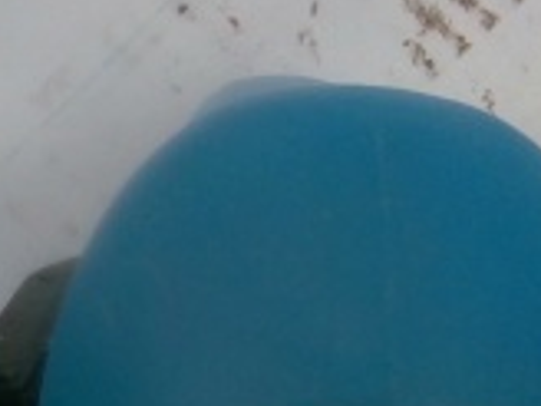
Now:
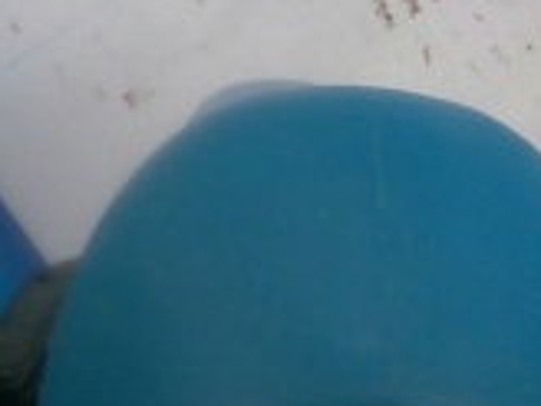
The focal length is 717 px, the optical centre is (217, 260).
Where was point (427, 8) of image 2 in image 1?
[479, 41]
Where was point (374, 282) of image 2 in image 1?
moved
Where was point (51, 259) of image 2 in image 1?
out of view
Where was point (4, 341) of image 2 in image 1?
on the gripper
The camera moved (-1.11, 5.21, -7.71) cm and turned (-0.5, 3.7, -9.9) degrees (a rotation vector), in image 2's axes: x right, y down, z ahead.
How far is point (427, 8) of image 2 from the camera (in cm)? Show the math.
Same point in image 1: (479, 41)
Lens distortion: small
Corrected for the turn = (479, 41) rotated by (0.5, -3.7, 9.9) degrees = (462, 83)
Disparity in y = 83 - 8 = 75 px
Pixels from centre = 83 - 260 = -177 px
Depth = (focal length × move down - pixels from centre × move ahead) / disparity = (717 × 5.21 - (-177) × (-7.71)) / 75 = (3735.57 - 1364.67) / 75 = 2370.9 / 75 = 31.6 cm
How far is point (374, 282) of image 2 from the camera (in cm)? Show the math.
Same point in image 1: it moved, so can't triangulate
Depth ≈ 6.9 cm
